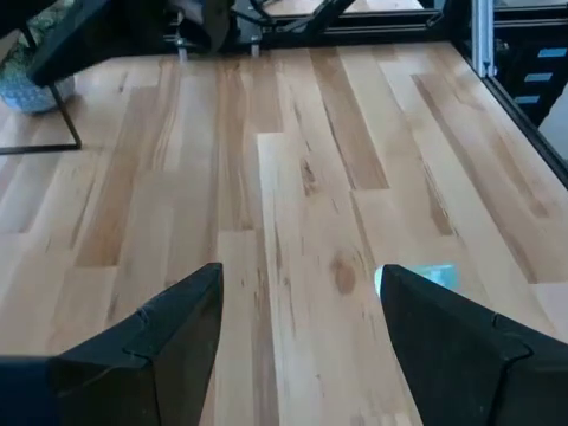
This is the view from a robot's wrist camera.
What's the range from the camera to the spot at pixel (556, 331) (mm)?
299 mm
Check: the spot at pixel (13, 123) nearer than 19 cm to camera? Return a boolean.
false
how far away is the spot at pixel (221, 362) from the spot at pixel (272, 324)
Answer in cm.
5 cm
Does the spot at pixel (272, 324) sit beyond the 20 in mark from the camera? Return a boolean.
false
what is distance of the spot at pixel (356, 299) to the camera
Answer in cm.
32 cm
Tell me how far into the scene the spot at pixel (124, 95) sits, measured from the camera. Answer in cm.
51 cm
